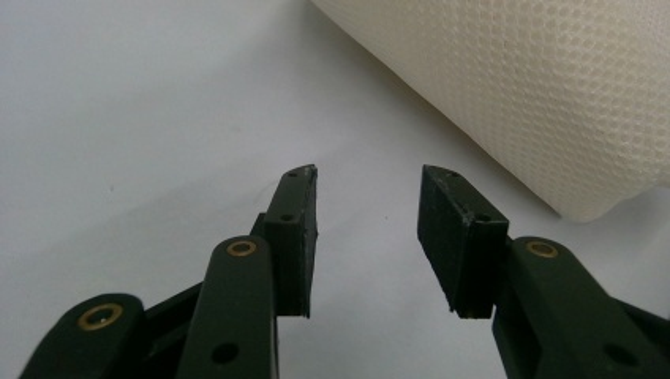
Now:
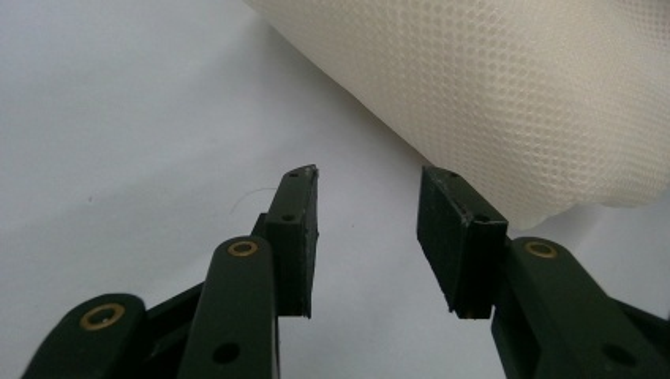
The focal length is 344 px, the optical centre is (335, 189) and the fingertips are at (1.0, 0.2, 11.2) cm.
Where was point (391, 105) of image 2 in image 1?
[442, 84]
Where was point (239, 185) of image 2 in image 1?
[264, 174]
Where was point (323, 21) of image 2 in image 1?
out of view
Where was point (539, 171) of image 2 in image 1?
[618, 139]
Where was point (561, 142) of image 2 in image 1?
[645, 104]
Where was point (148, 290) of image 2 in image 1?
[156, 286]
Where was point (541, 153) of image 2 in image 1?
[620, 119]
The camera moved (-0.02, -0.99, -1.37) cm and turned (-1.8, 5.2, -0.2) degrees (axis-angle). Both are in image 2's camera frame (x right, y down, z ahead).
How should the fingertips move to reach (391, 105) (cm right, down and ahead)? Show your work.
Match in image 1: (442, 84)
Lens distortion: small
Corrected for the turn = (442, 84) rotated by (1.8, -5.2, 0.2) degrees = (410, 75)
Parallax in y = 75 - 105 = -30 px
Pixels from centre = 75 - 189 = -114 px
Depth = (focal length · move down - pixels from centre · move ahead) / parallax = (344 · (-0.99) - (-114) · (-1.37)) / (-30) = (-340.56 - 156.18) / (-30) = -496.74 / (-30) = 16.6 cm
Right of the camera = (x - centre x) · depth / focal length = (391 - 335) · 16.6 / 344 = 2.7 cm
Down from the camera = (y - centre y) · depth / focal length = (105 - 189) · 16.6 / 344 = -4.1 cm
Offset = (right, down, depth) - fingertips = (2.7, -4.1, 16.6) - (1.0, 0.2, 11.2) = (1.7, -4.3, 5.4) cm
If I closed now, would that point be between the fingertips? no
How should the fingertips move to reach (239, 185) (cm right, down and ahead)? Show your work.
Match in image 1: (264, 174)
Lens distortion: small
Corrected for the turn = (264, 174) rotated by (1.8, -5.2, 0.2) degrees = (231, 162)
Parallax in y = 162 - 185 = -23 px
Pixels from centre = 162 - 189 = -27 px
Depth = (focal length · move down - pixels from centre · move ahead) / parallax = (344 · (-0.99) - (-27) · (-1.37)) / (-23) = (-340.56 - 36.99) / (-23) = -377.55 / (-23) = 16.4 cm
Right of the camera = (x - centre x) · depth / focal length = (239 - 335) · 16.4 / 344 = -4.6 cm
Down from the camera = (y - centre y) · depth / focal length = (185 - 189) · 16.4 / 344 = -0.2 cm
Offset = (right, down, depth) - fingertips = (-4.6, -0.2, 16.4) - (1.0, 0.2, 11.2) = (-5.6, -0.4, 5.2) cm
If I closed now, would that point be between the fingertips? no
